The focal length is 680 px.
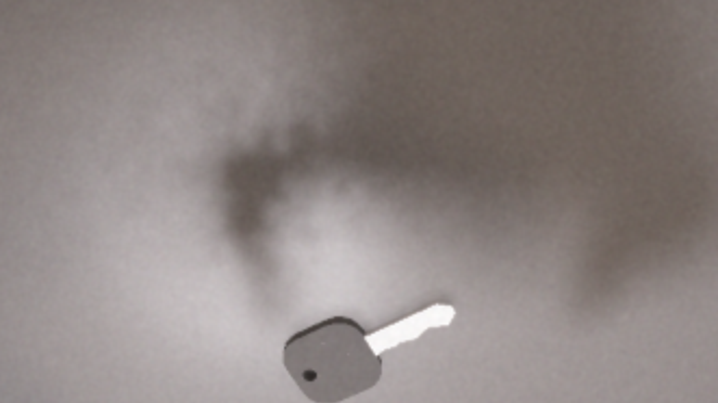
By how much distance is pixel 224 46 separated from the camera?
15.1 centimetres

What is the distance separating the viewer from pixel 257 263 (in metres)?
0.171

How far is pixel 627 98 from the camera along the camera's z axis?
6.16 inches

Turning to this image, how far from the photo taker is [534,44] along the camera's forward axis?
152mm

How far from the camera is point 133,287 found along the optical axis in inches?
6.82

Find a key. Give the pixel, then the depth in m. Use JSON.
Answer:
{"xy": [352, 352], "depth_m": 0.177}

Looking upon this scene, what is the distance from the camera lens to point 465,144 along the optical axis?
161 mm

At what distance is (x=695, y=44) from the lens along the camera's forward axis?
151mm
